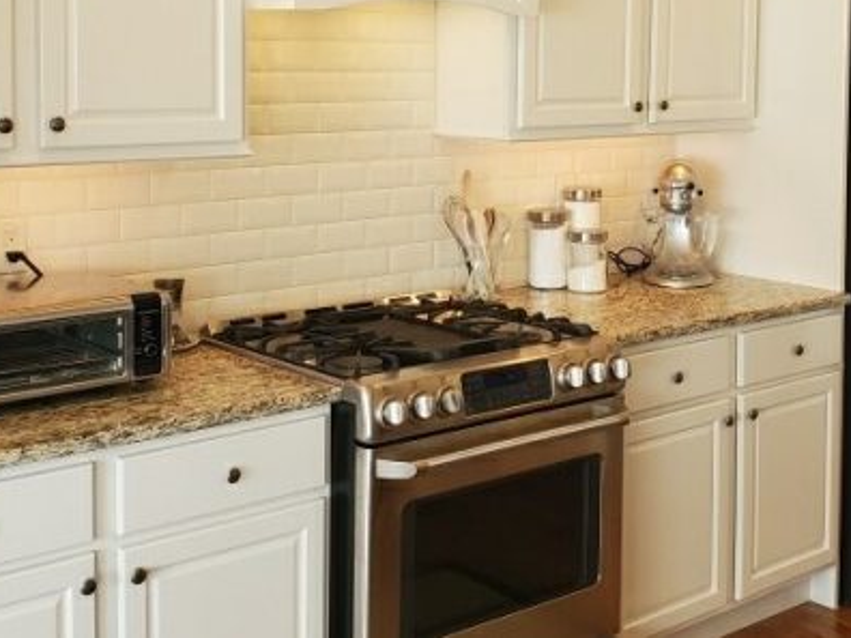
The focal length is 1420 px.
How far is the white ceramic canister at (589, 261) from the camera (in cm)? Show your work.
Edges: (587, 228), (587, 294)
True span ≈ 18.0 cm
Span in the image = 294 - 228 = 66 px
Distance from the camera = focal length * true span / span in the image = 1420 * 18.0 / 66 = 387.3 cm
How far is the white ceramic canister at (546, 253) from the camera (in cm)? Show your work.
Edges: (546, 207), (546, 290)
True span ≈ 23.1 cm
Span in the image = 290 - 207 = 83 px
Distance from the camera = focal length * true span / span in the image = 1420 * 23.1 / 83 = 395.2 cm
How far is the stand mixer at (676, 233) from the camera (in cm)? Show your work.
Edges: (680, 160), (678, 290)
True span ≈ 36.9 cm
Span in the image = sqrt((680 - 678)^2 + (290 - 160)^2) = 130 px
Distance from the camera = focal length * true span / span in the image = 1420 * 36.9 / 130 = 403.1 cm
